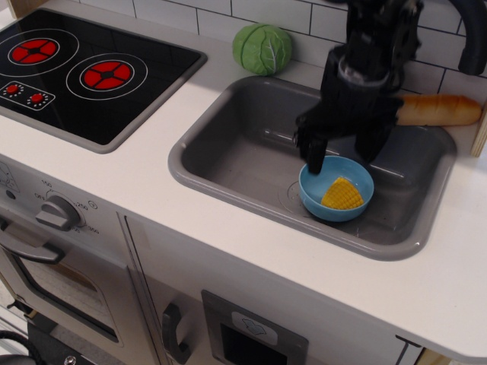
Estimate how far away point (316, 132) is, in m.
0.397
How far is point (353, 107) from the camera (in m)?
0.378
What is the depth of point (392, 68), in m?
0.345
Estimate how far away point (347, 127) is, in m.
0.412
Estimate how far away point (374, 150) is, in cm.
43.2
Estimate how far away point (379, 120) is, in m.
0.416
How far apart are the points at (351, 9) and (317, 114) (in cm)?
9.1
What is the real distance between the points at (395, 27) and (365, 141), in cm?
14.5
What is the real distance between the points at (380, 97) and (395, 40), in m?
0.097
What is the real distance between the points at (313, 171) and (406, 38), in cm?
14.3
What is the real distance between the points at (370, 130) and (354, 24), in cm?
10.6
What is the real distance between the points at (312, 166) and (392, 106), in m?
0.087
